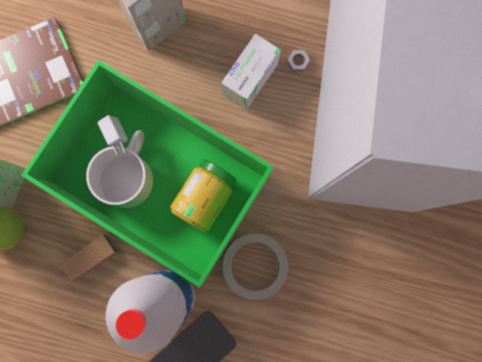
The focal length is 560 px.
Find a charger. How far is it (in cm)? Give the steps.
Location: (113, 133)
Edges: (105, 139), (124, 131)
Apparent size = √((124 − 105)² + (139 − 131)²) = 21 px
True size ≈ 3.0 cm
Distance = focal length × true size / apparent size = 560 × 3.0 / 21 = 80.0 cm
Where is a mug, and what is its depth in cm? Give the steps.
Location: (120, 175)
Edges: (86, 179), (148, 166)
Apparent size = √((148 − 86)² + (179 − 166)²) = 63 px
True size ≈ 9.5 cm
Distance = focal length × true size / apparent size = 560 × 9.5 / 63 = 84.4 cm
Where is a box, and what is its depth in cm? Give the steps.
Location: (250, 72)
Edges: (231, 100), (270, 43)
Apparent size = √((270 − 231)² + (100 − 43)²) = 69 px
True size ≈ 10.9 cm
Distance = focal length × true size / apparent size = 560 × 10.9 / 69 = 88.5 cm
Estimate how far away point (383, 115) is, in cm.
48.3
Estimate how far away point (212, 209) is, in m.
0.845
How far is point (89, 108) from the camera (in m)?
0.872
